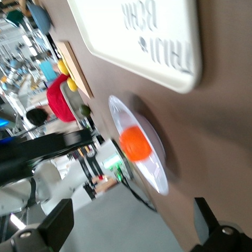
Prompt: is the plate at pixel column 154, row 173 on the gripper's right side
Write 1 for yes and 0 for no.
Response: 1

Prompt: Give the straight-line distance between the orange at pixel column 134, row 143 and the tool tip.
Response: I estimate 21.2 centimeters.

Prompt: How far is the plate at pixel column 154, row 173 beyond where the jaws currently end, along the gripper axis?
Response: 27.2 centimeters forward.

